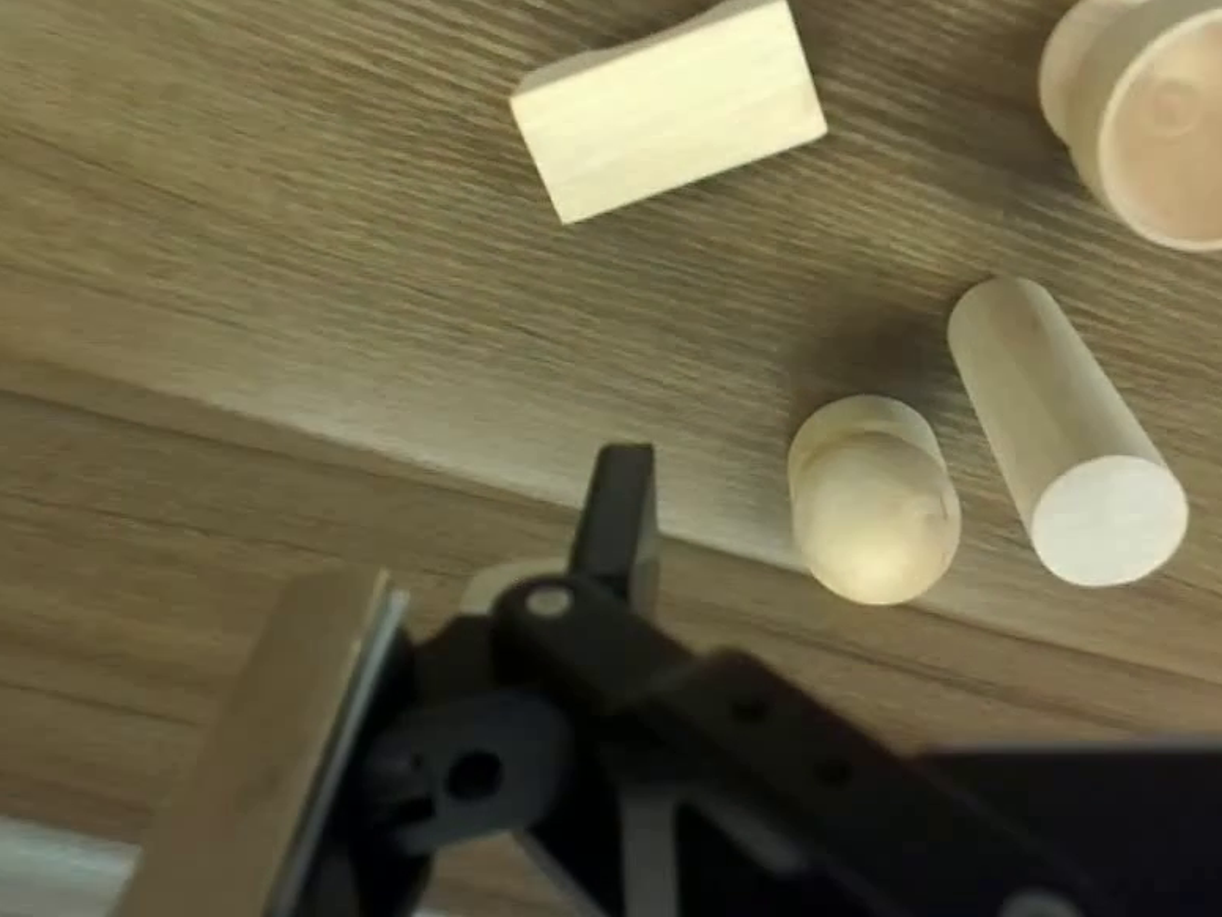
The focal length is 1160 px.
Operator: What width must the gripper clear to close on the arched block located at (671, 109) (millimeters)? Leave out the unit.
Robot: 32
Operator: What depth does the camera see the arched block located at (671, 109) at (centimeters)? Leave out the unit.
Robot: 24.8
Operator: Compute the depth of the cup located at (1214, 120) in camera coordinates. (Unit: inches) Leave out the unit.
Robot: 9.4
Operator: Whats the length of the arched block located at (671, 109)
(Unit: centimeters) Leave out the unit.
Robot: 6.3
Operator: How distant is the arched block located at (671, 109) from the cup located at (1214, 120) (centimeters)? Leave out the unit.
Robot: 11.3
